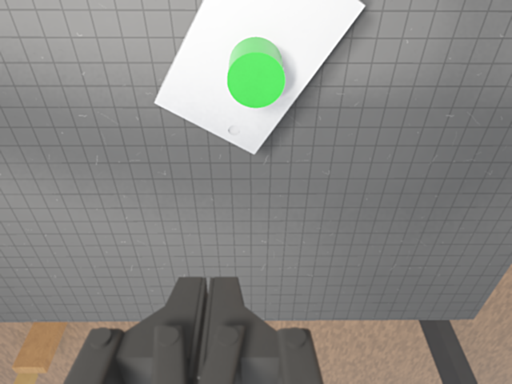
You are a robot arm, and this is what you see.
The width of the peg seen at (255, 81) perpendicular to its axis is 4.1 centimeters.
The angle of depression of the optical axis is 50°.
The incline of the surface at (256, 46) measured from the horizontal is 90°.
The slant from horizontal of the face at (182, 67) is 0°.
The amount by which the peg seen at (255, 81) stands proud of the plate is 3.3 centimeters.
